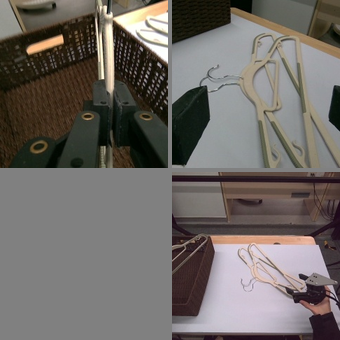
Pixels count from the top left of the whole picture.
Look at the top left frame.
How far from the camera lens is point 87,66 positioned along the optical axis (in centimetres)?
37.6

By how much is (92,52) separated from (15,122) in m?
0.24

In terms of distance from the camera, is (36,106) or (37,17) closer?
(36,106)

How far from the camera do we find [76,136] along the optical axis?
0.06m

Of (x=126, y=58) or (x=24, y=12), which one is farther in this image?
(x=24, y=12)

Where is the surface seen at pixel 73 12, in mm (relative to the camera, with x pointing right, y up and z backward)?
(-111, 795, -1704)

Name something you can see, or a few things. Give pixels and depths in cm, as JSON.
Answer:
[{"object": "basket", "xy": [41, 108], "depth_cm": 31.7}]

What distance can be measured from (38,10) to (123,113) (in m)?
1.98

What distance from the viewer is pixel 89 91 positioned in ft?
1.09

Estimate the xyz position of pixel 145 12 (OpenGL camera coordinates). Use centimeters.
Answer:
(23.3, 27.2, -56.1)

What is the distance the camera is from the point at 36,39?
0.30m

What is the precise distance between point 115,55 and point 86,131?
0.29 m

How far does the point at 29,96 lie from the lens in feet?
1.10

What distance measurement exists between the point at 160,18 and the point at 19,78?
18.76 inches

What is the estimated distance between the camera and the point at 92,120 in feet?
0.23

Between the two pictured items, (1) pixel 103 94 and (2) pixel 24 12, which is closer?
(1) pixel 103 94

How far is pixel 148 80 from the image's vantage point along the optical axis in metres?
0.27

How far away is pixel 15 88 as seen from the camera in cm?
35.1
